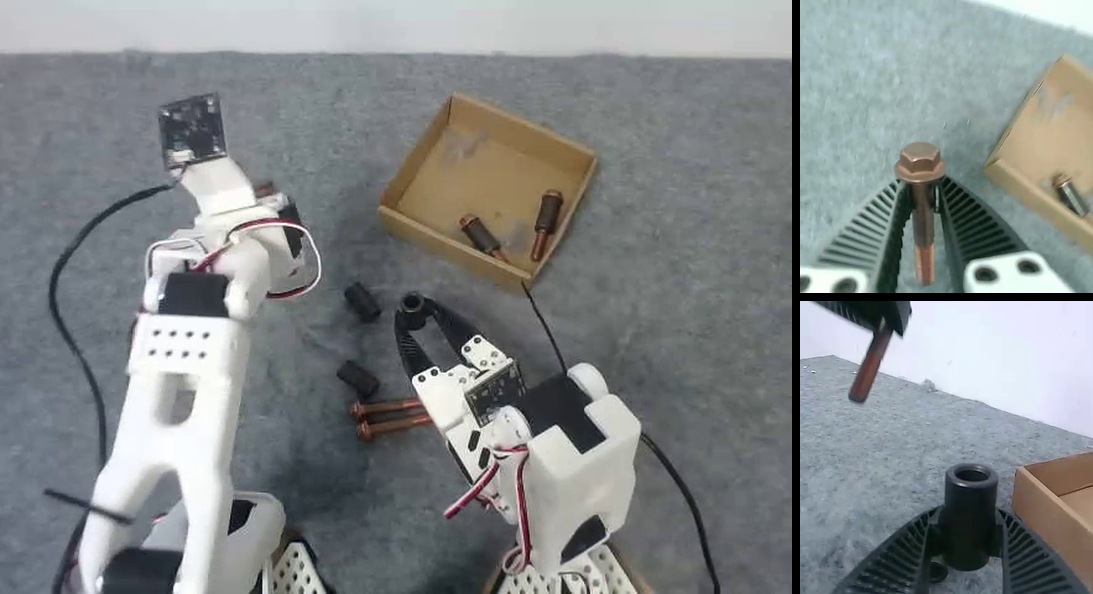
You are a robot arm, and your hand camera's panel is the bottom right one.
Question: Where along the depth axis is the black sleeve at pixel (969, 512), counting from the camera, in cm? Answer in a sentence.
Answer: The camera sees the black sleeve at pixel (969, 512) at a depth of 11.0 cm.

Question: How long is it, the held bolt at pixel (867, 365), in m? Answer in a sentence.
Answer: Tip to tip, the held bolt at pixel (867, 365) measures about 0.044 m.

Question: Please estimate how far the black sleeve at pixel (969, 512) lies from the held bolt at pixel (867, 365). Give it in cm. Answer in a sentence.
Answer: The black sleeve at pixel (969, 512) and the held bolt at pixel (867, 365) are 9.9 cm apart.

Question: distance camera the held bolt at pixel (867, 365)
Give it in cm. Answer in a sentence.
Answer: The distance from the camera to the held bolt at pixel (867, 365) is 16.3 cm.

